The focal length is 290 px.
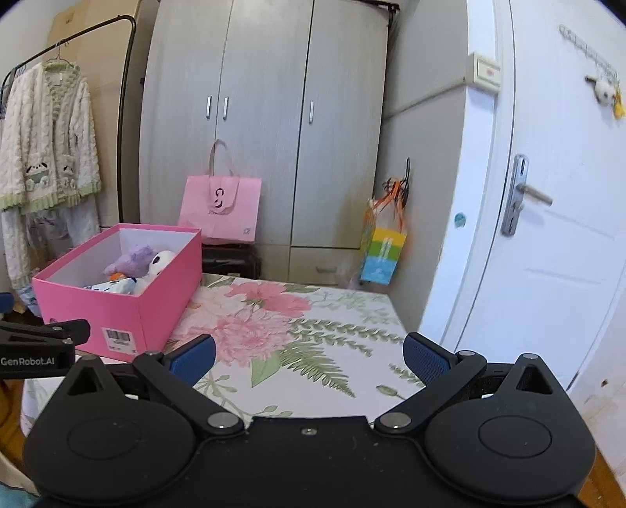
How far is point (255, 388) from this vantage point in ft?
1.11

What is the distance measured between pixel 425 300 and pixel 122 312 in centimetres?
69.5

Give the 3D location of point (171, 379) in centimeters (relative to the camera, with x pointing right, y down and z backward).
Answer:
(-3.7, 2.9, -6.8)

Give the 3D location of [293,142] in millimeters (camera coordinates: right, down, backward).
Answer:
(-63, -532, -1124)

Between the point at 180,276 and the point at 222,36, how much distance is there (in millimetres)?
1096

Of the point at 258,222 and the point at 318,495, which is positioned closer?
the point at 318,495

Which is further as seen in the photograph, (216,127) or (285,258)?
(285,258)

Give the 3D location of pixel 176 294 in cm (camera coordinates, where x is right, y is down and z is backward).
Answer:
(-20.6, 3.6, -42.3)

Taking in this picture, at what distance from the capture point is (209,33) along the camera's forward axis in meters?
0.87

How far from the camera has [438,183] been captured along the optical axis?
0.70 metres

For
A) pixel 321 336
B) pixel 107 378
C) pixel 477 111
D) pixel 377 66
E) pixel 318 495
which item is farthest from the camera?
pixel 377 66

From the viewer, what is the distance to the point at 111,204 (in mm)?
1201

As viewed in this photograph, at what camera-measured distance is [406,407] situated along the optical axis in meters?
0.06

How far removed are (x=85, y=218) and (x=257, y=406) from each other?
139.2 centimetres

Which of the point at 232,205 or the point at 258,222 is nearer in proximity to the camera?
the point at 232,205

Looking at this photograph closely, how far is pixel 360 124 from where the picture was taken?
1.13m

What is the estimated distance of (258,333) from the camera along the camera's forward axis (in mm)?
443

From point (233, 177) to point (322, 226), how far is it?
1.463 ft

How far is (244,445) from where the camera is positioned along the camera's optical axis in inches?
1.96

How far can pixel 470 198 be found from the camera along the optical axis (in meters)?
0.62

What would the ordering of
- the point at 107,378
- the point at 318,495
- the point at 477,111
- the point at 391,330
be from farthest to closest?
the point at 477,111 > the point at 391,330 > the point at 107,378 > the point at 318,495

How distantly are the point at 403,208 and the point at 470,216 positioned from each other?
0.30 m

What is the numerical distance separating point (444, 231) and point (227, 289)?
52.5 centimetres
